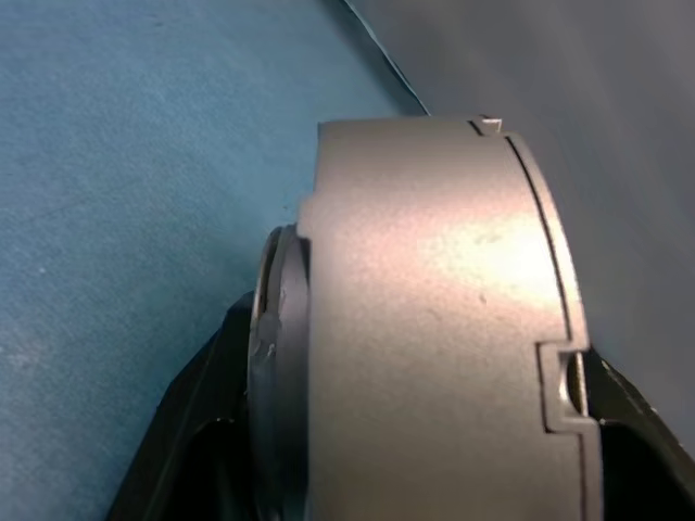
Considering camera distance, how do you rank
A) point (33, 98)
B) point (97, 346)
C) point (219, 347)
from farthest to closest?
1. point (33, 98)
2. point (97, 346)
3. point (219, 347)

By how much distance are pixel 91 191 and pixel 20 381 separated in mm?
55

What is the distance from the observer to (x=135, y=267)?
0.112 metres

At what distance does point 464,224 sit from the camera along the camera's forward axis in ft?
0.209

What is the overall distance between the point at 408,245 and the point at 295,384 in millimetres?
27

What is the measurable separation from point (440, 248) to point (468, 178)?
0.014m

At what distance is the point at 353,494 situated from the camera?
0.180 feet

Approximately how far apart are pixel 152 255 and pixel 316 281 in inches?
3.00

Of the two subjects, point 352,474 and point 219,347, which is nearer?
point 352,474

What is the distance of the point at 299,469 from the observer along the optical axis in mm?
65

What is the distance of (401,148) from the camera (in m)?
0.073

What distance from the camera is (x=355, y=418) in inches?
2.23

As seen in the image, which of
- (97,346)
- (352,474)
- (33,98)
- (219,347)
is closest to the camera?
(352,474)

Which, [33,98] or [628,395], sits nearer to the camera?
[628,395]

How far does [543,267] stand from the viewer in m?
0.063

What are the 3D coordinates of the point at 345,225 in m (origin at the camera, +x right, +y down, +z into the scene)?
(-0.001, -0.006, 0.064)

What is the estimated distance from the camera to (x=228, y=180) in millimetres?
160

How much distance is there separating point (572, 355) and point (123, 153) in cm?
13.2

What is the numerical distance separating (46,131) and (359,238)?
0.105 m

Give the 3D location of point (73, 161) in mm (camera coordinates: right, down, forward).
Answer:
(-77, -29, 116)

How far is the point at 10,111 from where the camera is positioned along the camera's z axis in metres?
0.110

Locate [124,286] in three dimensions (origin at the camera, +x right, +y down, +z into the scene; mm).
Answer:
(-58, 6, 108)

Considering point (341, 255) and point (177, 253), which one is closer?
point (341, 255)
